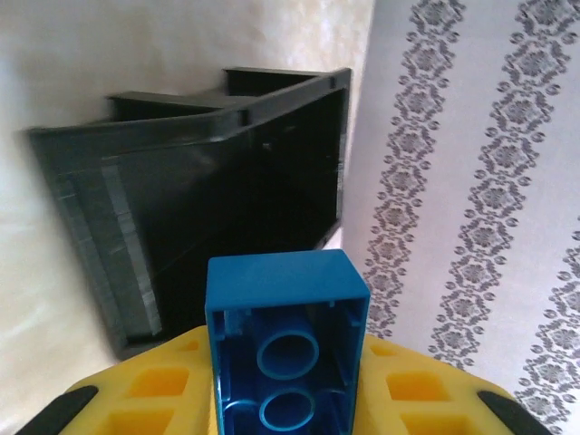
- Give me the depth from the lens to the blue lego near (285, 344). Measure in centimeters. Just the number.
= 7.9
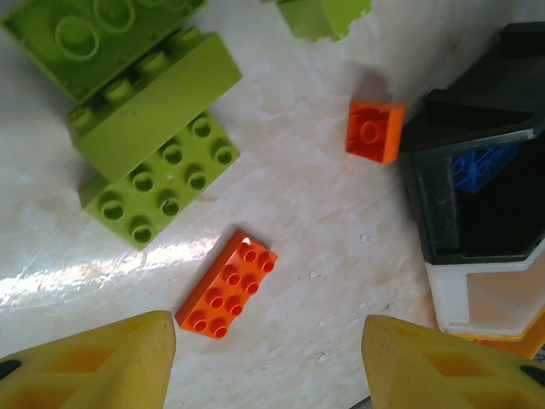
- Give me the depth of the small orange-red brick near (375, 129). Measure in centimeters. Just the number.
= 19.5
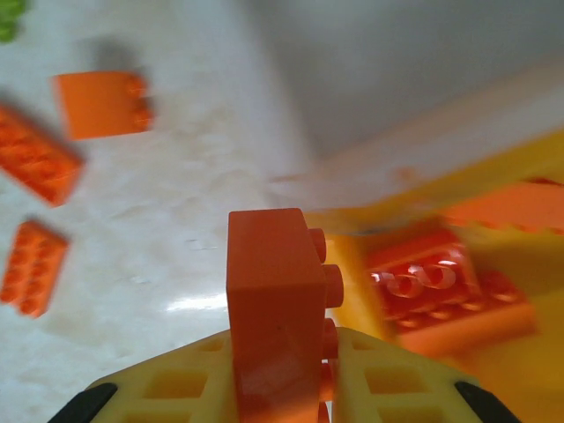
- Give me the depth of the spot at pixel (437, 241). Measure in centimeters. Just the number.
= 17.5
